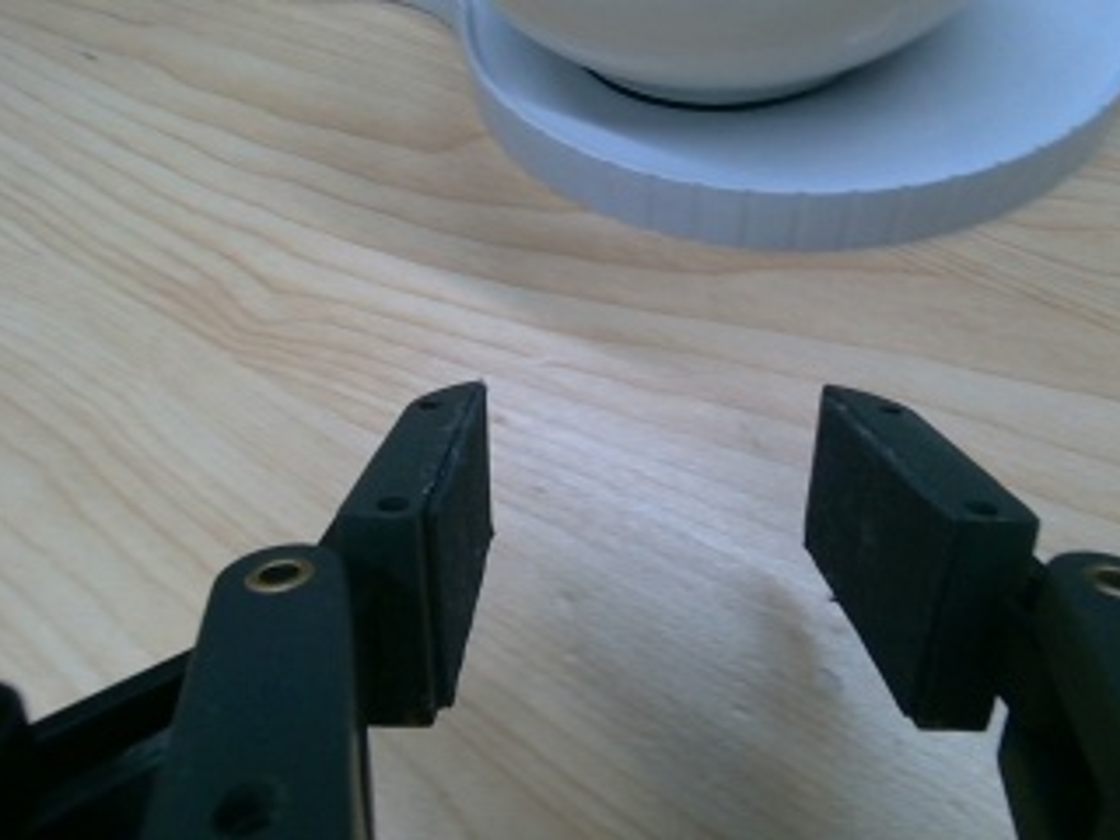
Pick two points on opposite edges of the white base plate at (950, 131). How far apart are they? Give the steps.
Physical size ≈ 13.6 cm
Edges: (488, 124), (1104, 124)
Apparent size = 1104 - 488 = 616 px
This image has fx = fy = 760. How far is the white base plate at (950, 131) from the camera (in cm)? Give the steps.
Depth = focal length * physical size / apparent size = 760 * 13.6 / 616 = 16.8 cm
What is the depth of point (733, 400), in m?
0.140
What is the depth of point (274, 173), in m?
0.190
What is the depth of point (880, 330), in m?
0.147
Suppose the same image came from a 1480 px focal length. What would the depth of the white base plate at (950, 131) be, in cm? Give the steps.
Depth = focal length * physical size / apparent size = 1480 * 13.6 / 616 = 32.7 cm
